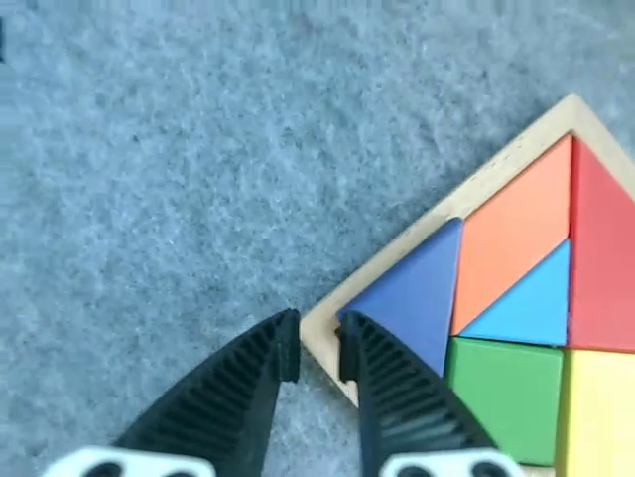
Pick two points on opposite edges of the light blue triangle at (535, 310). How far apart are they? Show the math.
Actual span ≈ 2.2 cm
Opposite edges: (514, 286), (564, 343)
Span in the image = sqrt((564 - 514)^2 + (343 - 286)^2) = 76 px
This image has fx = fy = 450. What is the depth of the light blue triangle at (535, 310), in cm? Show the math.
Distance from the camera = focal length * actual span / span in the image = 450 * 2.2 / 76 = 13.0 cm
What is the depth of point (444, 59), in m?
0.153
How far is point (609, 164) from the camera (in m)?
0.146
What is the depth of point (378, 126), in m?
0.150
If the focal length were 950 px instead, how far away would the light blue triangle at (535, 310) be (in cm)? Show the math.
Distance from the camera = focal length * actual span / span in the image = 950 * 2.2 / 76 = 27.5 cm
